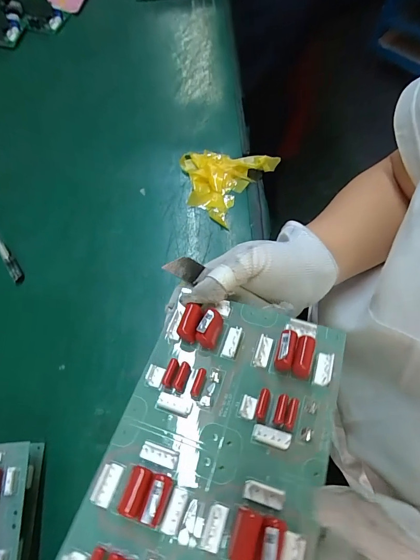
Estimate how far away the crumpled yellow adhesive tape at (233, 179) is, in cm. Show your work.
Opposite edges: (179, 160), (280, 160)
Physical span ≈ 13.3 cm
Apparent span = 280 - 179 = 101 px
Focal length ≈ 340 px
Distance = focal length * physical span / apparent span = 340 * 13.3 / 101 = 44.8 cm
